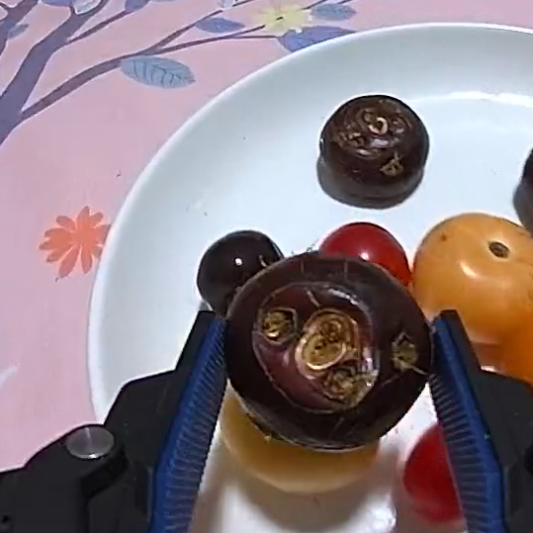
Is the horizontal gap from the dark brown round fruit at pixel (375,140) to the right edge bigger than half the image width?
No.
A horizontal line sweeps up the photo from the bottom edge. Which of the dark brown round fruit at pixel (375,140) or the dark purple fruit at pixel (325,341) does it touch first?
The dark purple fruit.
With focus locked on the dark purple fruit at pixel (325,341), does the dark brown round fruit at pixel (375,140) sit in front of the focus or behind the focus?
Behind the focus.
If the two were slid sideways, each keeping its distance from the camera, until they overlapped in the picture, which of the dark brown round fruit at pixel (375,140) or the dark purple fruit at pixel (325,341) would be on top?
The dark purple fruit.
Suppose a haze effect is added that grows stronger toward the top of the picture; which of the dark purple fruit at pixel (325,341) or the dark brown round fruit at pixel (375,140) looks hazier?
The dark brown round fruit.
